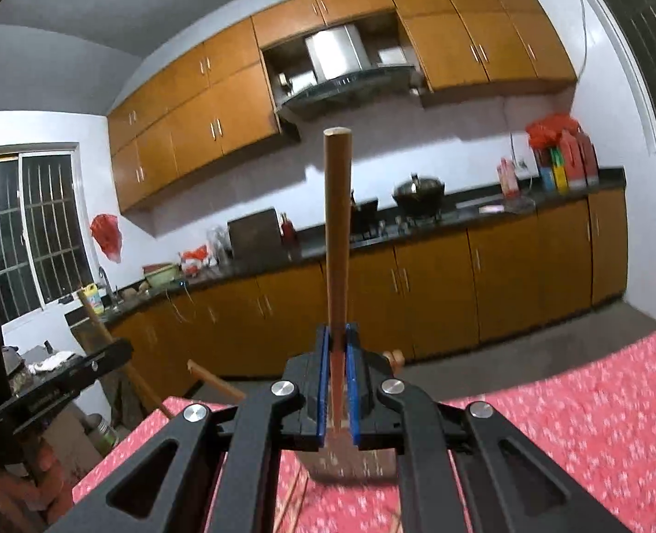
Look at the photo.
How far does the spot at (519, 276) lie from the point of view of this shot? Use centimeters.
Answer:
about 123.7 cm
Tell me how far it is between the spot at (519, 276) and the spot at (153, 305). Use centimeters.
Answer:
about 218.4 cm
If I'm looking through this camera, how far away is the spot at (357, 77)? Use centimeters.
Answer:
about 128.3 cm
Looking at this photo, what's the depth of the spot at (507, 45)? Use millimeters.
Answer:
about 1063 mm
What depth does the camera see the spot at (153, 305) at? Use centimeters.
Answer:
about 161.2 cm
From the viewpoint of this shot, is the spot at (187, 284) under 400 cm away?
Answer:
yes
